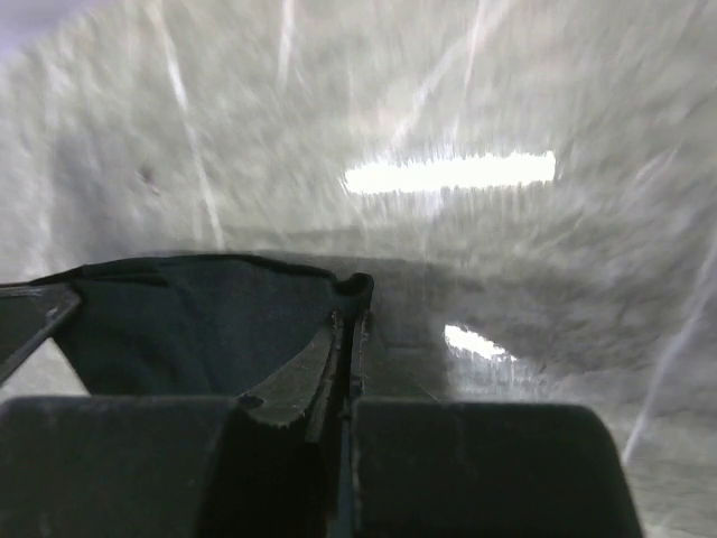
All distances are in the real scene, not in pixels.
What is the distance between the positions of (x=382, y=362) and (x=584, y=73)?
0.090m

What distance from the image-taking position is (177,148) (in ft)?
0.707

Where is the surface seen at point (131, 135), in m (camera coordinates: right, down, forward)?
(-0.127, -0.071, 0.235)

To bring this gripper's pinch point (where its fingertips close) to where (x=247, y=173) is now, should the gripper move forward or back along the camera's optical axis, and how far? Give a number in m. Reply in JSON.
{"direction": "forward", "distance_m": 0.043}

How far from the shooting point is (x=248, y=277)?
199 millimetres

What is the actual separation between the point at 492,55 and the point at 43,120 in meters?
0.302

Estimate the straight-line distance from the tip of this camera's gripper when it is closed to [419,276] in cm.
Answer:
2.9

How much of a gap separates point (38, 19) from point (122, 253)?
143 mm

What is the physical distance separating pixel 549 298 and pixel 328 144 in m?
0.094

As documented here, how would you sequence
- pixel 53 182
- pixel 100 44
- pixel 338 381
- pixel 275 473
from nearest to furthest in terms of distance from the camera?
pixel 275 473
pixel 338 381
pixel 100 44
pixel 53 182

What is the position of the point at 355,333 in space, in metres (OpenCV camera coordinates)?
(-0.003, 0.018, 0.121)

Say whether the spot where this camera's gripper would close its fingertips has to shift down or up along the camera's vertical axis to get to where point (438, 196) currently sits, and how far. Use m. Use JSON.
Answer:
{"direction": "up", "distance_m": 0.041}

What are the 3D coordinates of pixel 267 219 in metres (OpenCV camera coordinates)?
(-0.044, -0.021, 0.192)

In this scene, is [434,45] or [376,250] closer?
[434,45]

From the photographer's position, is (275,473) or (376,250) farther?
(376,250)

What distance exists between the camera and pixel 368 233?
0.537ft

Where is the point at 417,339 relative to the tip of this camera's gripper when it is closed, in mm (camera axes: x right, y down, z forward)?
(24, 8, 14)

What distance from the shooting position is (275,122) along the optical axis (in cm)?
17.6

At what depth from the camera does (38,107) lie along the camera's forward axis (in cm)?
28.7

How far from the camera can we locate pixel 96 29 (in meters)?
0.230

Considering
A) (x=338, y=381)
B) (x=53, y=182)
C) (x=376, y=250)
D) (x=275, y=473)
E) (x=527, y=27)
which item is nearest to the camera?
(x=275, y=473)

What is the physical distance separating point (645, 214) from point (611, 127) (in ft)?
0.080

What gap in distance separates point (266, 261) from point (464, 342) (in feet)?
0.313

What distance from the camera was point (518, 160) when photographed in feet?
0.419

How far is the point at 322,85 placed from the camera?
159 millimetres

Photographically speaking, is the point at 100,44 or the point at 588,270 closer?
the point at 588,270

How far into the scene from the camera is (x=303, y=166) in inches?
6.82
